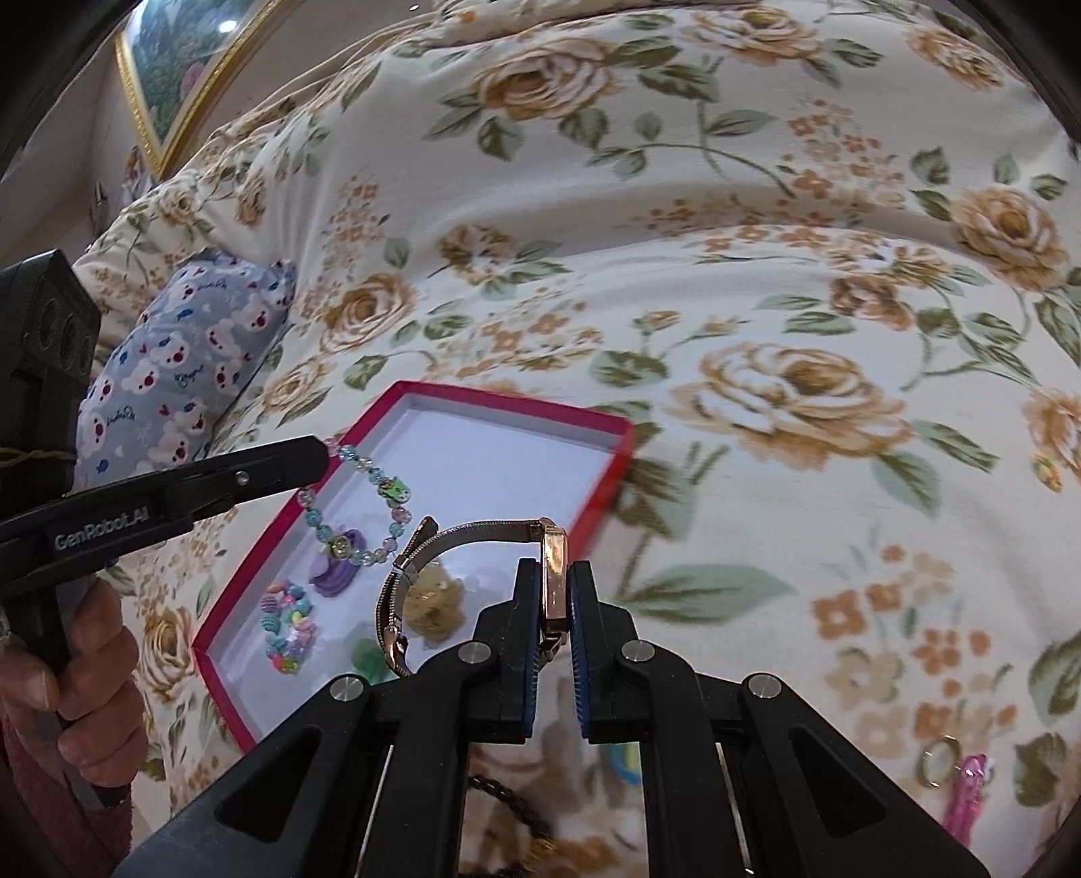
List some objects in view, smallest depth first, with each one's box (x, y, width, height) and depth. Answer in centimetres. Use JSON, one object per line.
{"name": "pastel beaded bracelet", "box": [259, 581, 57, 93], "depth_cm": 23.3}
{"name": "purple hair clip", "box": [309, 530, 57, 68], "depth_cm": 23.8}
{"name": "white tray with red rim", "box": [193, 382, 440, 368], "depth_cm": 29.0}

